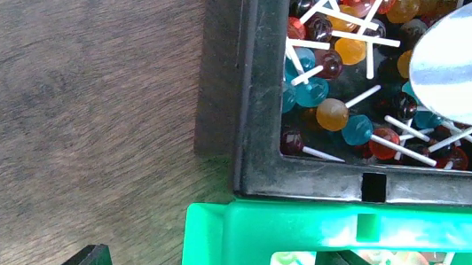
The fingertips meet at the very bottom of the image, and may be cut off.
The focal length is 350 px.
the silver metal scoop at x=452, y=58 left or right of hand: Right.
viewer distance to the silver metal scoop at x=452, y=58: 13.3 cm.
